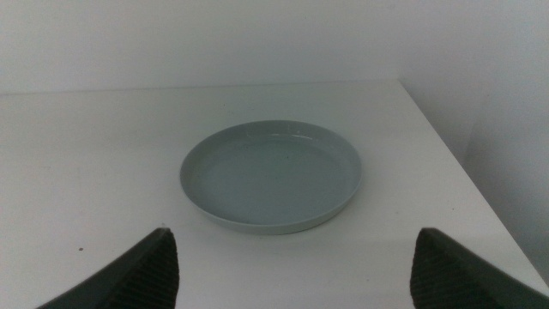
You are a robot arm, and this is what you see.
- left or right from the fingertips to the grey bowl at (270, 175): Left.
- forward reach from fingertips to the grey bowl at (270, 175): 27.3 centimetres.
